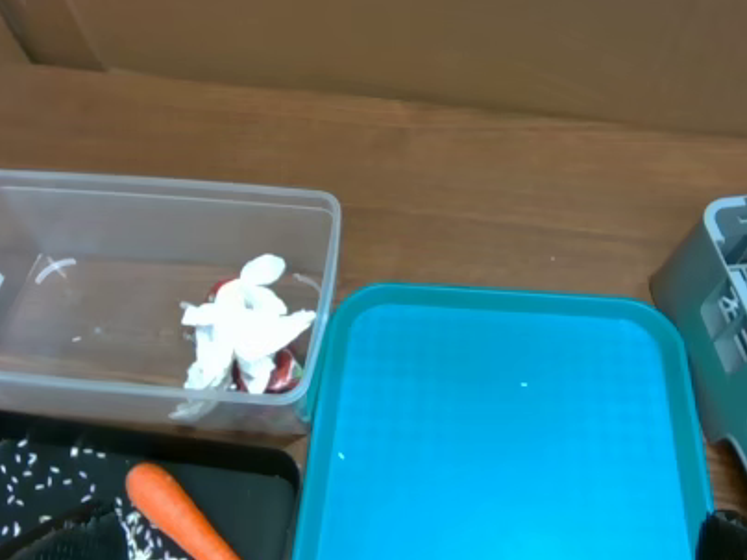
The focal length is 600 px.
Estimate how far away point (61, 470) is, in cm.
46.5
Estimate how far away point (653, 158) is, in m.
0.646
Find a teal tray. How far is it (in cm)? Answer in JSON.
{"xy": [507, 501], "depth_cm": 45.5}
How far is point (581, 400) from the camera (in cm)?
49.8
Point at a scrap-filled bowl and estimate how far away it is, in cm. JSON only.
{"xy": [60, 265], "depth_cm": 56.2}
